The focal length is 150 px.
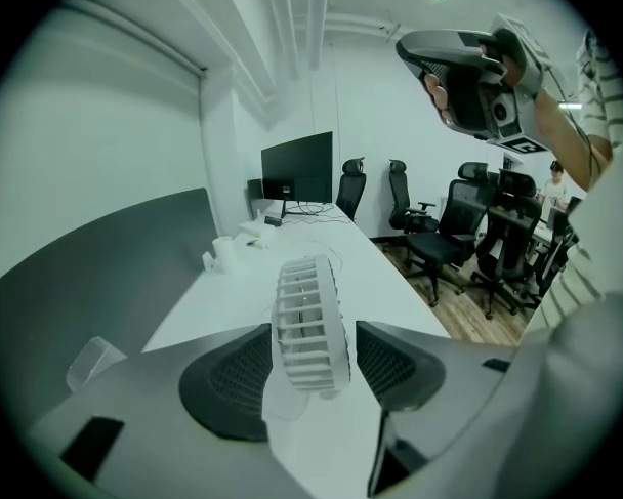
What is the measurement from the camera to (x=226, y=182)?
2.626 ft

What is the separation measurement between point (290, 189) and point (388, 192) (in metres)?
1.563

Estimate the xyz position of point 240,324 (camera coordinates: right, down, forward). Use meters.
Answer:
(-0.139, 0.146, 0.269)

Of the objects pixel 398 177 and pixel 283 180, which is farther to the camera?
pixel 398 177

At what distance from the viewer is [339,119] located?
1.469m

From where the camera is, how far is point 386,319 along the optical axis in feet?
0.860

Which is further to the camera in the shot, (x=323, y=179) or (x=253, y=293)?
(x=323, y=179)

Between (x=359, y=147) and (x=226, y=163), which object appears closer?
(x=226, y=163)

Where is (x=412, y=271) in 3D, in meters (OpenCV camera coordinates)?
(1.114, 0.240, 1.525)

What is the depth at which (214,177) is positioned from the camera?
0.778 metres

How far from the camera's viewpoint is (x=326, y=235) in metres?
0.657

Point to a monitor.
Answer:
(298,172)

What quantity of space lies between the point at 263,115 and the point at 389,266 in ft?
5.961

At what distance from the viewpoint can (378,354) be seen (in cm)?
6.3

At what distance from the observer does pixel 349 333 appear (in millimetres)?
246

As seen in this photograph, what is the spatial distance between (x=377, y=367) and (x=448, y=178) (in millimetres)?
2914

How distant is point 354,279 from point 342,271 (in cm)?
4.6

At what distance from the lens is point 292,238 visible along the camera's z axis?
0.639m

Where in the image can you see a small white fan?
(312, 325)
